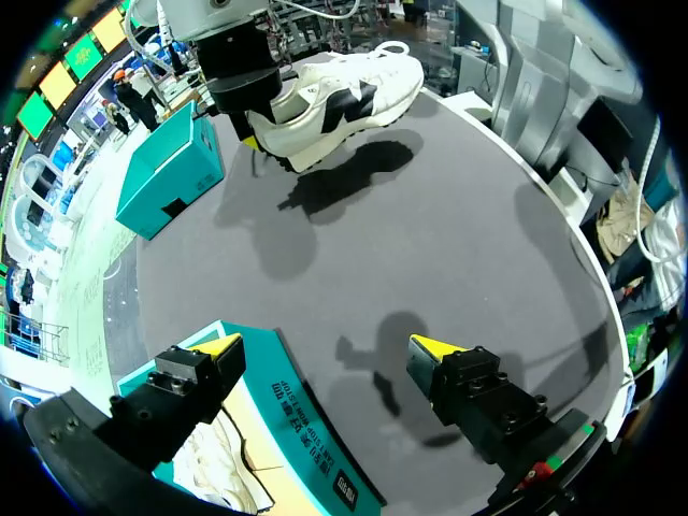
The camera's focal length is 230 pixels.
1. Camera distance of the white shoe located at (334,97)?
About 24.6 centimeters from the camera.
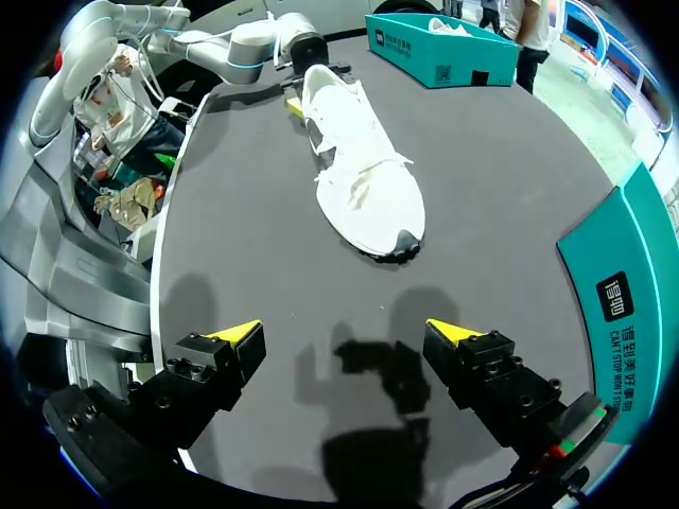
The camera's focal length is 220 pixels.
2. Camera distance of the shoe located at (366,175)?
About 21.9 centimeters from the camera.
